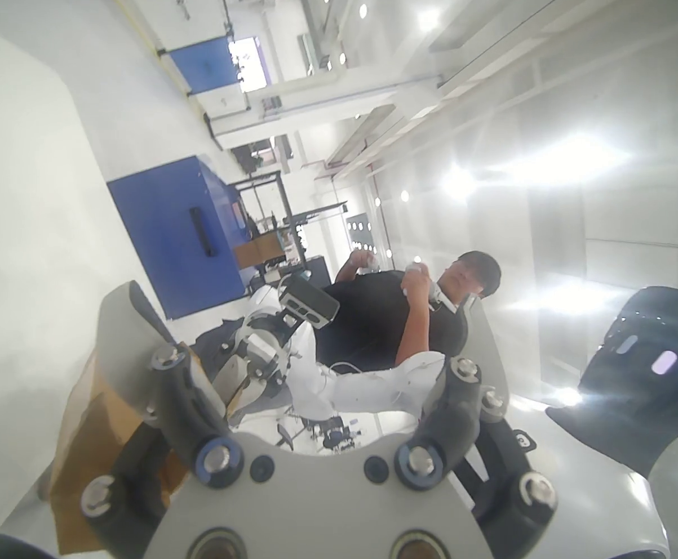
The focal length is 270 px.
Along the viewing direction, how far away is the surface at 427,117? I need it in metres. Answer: 6.02 m
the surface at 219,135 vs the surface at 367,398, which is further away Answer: the surface at 219,135
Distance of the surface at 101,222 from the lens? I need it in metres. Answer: 0.50 m
